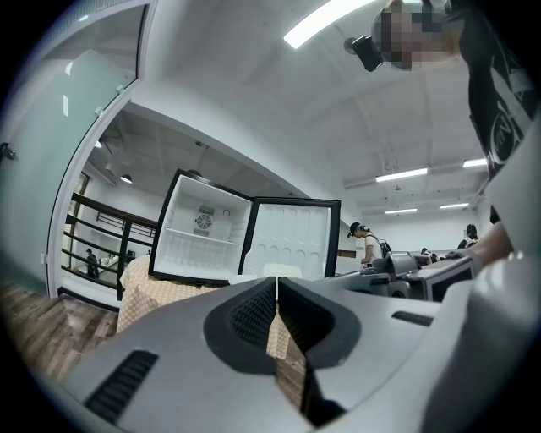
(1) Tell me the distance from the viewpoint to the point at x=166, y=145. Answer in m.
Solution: 2.35 m
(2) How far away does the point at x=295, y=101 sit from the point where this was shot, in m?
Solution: 1.96 m
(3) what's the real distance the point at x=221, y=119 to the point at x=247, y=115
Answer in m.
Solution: 0.52 m
